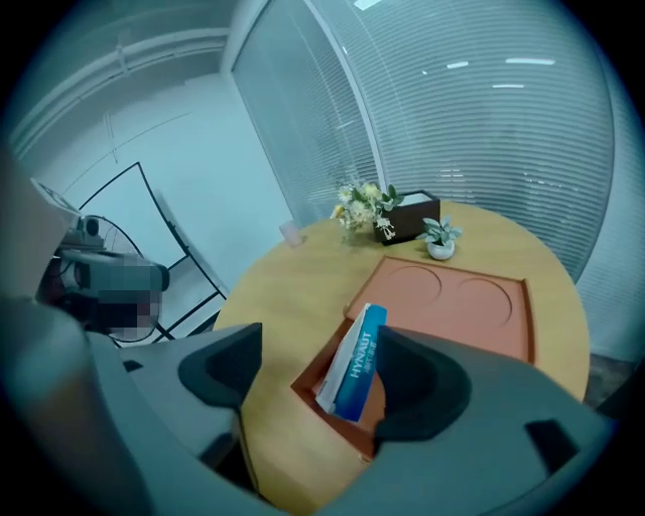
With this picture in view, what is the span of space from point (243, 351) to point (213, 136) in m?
1.916

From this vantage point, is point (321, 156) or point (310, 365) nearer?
point (310, 365)

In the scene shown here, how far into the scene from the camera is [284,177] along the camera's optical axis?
1381 mm

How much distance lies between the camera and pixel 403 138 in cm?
55.4

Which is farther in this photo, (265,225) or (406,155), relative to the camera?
(265,225)

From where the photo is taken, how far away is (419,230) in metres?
0.404

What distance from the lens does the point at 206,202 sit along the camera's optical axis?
1254mm

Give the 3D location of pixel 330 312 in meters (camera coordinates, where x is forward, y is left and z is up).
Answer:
(0.307, -0.018, -0.122)

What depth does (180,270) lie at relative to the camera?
3.781 feet

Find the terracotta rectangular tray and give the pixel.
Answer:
(474,302)

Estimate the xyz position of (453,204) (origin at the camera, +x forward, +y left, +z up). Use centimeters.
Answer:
(50.4, -55.2, 21.2)

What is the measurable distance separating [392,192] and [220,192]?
1.586m

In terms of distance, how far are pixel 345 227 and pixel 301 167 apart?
38.71 inches

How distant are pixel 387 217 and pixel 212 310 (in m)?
1.916

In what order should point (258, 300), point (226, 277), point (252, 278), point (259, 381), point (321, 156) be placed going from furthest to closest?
point (226, 277)
point (321, 156)
point (252, 278)
point (258, 300)
point (259, 381)

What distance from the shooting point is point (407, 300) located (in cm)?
19.3

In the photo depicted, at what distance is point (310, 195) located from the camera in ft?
4.167

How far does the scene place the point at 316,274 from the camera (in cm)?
43.1
